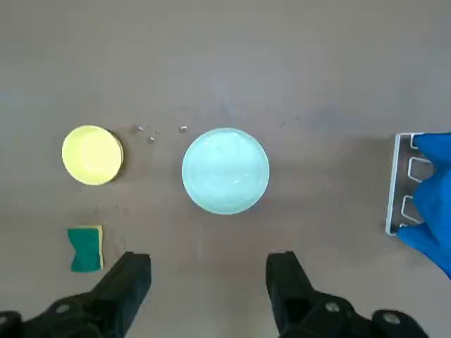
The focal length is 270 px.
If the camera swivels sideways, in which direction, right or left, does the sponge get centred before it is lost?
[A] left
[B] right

[A]

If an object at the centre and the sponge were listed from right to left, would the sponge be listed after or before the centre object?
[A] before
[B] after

[B]

